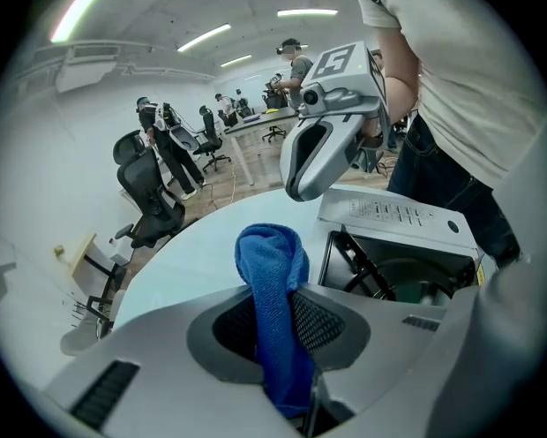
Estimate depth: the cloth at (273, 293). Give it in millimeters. 86 mm
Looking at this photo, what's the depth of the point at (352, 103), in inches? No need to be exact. 4 in
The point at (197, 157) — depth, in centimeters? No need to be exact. 319 cm
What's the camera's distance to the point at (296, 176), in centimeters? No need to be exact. 12 cm
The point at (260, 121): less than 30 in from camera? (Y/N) N
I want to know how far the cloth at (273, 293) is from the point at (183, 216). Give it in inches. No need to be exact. 52 in
